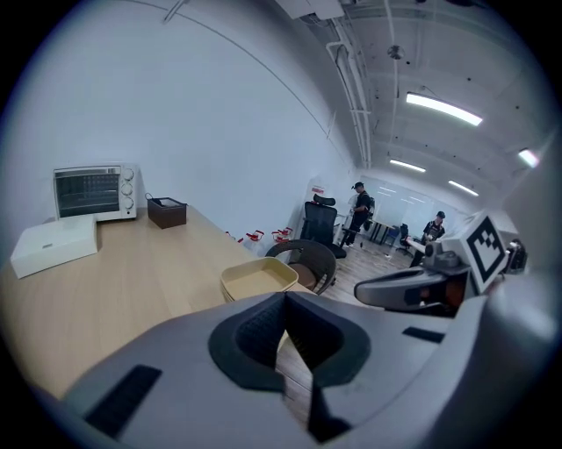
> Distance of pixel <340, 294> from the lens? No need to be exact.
147 centimetres.
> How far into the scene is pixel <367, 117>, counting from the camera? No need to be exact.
180 centimetres.
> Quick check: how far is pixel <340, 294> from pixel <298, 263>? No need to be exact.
94 centimetres.
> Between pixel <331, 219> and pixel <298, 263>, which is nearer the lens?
Pixel <298, 263>.
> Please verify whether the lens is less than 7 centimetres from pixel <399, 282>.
Nope.
